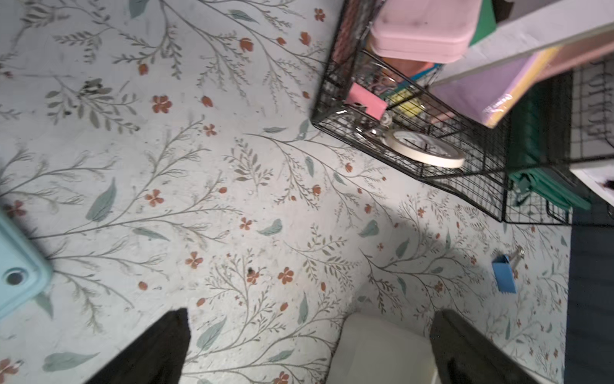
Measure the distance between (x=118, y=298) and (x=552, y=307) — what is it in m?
0.725

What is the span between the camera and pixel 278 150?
0.277 metres

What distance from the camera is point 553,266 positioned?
0.538 m

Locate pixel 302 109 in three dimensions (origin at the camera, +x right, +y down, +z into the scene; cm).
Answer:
(-0.6, -9.0, 29.2)

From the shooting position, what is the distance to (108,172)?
0.688 feet

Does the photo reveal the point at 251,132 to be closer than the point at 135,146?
No

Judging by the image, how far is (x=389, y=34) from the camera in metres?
0.227

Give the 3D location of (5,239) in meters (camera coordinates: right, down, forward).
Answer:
(-0.200, 0.029, 0.171)

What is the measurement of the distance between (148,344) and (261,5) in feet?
1.007

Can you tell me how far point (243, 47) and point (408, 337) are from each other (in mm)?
301

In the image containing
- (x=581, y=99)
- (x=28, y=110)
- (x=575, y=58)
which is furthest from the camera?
(x=581, y=99)

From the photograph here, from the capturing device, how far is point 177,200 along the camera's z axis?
232mm

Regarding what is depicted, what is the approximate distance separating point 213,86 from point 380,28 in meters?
0.167

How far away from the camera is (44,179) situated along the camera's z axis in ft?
0.631

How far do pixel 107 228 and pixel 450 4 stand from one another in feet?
1.105

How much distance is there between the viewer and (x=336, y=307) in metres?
0.302

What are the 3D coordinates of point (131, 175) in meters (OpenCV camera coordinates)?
(-0.149, -0.013, 0.217)

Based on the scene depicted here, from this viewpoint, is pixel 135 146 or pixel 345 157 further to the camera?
pixel 345 157

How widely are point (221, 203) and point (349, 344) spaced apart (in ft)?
0.621

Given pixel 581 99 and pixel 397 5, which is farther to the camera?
pixel 581 99

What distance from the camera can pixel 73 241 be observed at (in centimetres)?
19.9

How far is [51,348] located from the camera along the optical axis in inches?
7.58

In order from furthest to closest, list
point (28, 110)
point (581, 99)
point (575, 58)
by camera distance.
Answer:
1. point (581, 99)
2. point (575, 58)
3. point (28, 110)
